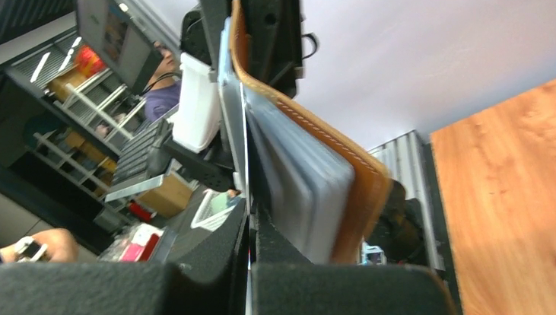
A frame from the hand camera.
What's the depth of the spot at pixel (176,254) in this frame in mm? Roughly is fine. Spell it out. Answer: Three thousand three hundred thirty-three millimetres
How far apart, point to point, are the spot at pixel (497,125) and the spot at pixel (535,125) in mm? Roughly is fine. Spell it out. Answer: Sixty millimetres
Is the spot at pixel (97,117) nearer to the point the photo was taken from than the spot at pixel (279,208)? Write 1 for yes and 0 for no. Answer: 0
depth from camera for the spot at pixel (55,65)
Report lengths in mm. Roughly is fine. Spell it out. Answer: Four thousand two hundred forty-one millimetres
